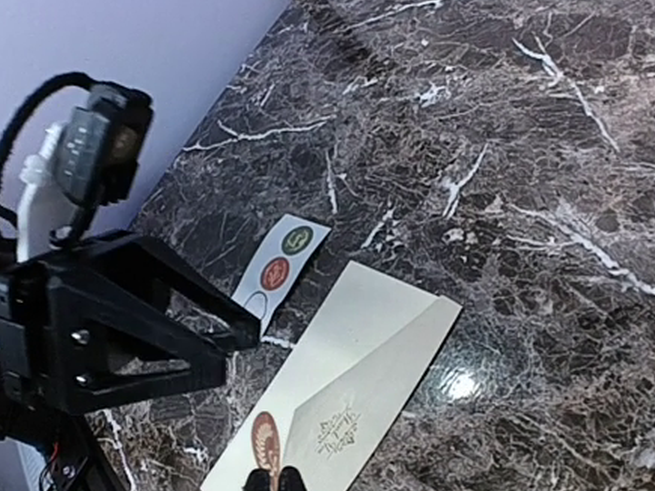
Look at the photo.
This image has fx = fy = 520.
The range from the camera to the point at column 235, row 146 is 623 millimeters.
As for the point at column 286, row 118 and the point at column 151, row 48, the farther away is the point at column 151, row 48.
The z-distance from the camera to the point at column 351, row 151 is 484 millimeters.
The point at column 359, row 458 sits 313 millimeters from the camera.
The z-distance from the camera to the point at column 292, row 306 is 422 millimeters.
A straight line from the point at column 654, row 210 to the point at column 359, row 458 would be 242 millimeters long.
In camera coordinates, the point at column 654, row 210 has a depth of 277 millimeters.
